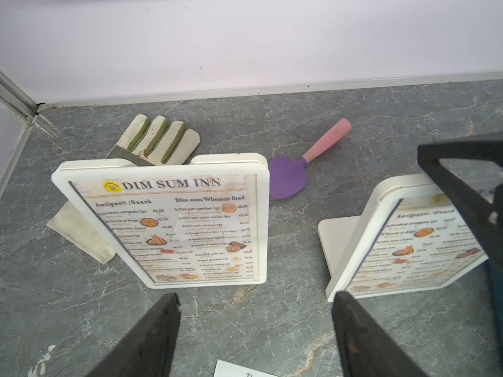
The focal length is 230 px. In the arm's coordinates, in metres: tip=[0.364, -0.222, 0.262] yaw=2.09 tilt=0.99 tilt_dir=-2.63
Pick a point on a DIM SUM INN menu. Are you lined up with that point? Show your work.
DIM SUM INN menu: pixel (184, 223)
Where the gripper would land, going straight down: (250, 312)
Error right in the picture ≈ -0.063 m
Error up in the picture ≈ 0.069 m
Picture right, in the arm's axes = (cos(yaw), sin(yaw)) = (cos(2.09), sin(2.09)) = (-0.496, 0.868)
Picture up, in the arm's axes = (-sin(yaw), cos(yaw)) = (-0.868, -0.496)
Move = error right × picture right + error up × picture up = -0.063 × (-0.496, 0.868) + 0.069 × (-0.868, -0.496) = (-0.029, -0.089) m
Target = tip + move = (0.364, -0.222) + (-0.029, -0.089) = (0.335, -0.311) m
Length of the move = √((-0.029)² + (-0.089)²) = 0.094 m
Lined up (within 0.02 m)? 0.094 ≥ 0.02, so no
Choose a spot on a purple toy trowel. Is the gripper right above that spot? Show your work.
Purple toy trowel: pixel (286, 173)
Where the gripper would land, going straight down: (250, 312)
Error right in the picture ≈ 0.066 m
Error up in the picture ≈ 0.203 m
Picture right, in the arm's axes = (cos(yaw), sin(yaw)) = (cos(2.09), sin(2.09)) = (-0.496, 0.868)
Picture up, in the arm's axes = (-sin(yaw), cos(yaw)) = (-0.868, -0.496)
Move = error right × picture right + error up × picture up = 0.066 × (-0.496, 0.868) + 0.203 × (-0.868, -0.496) = (-0.209, -0.043) m
Target = tip + move = (0.364, -0.222) + (-0.209, -0.043) = (0.155, -0.265) m
Length of the move = √((-0.209)² + (-0.043)²) = 0.213 m
Lined up (within 0.02 m)? 0.213 ≥ 0.02, so no
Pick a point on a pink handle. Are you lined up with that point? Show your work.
Pink handle: pixel (340, 128)
Where the gripper would land, going straight down: (250, 312)
Error right in the picture ≈ 0.164 m
Error up in the picture ≈ 0.270 m
Picture right, in the arm's axes = (cos(yaw), sin(yaw)) = (cos(2.09), sin(2.09)) = (-0.496, 0.868)
Picture up, in the arm's axes = (-sin(yaw), cos(yaw)) = (-0.868, -0.496)
Move = error right × picture right + error up × picture up = 0.164 × (-0.496, 0.868) + 0.270 × (-0.868, -0.496) = (-0.316, 0.008) m
Target = tip + move = (0.364, -0.222) + (-0.316, 0.008) = (0.048, -0.214) m
Length of the move = √((-0.316)² + 0.008²) = 0.316 m
Lined up (within 0.02 m)? 0.316 ≥ 0.02, so no
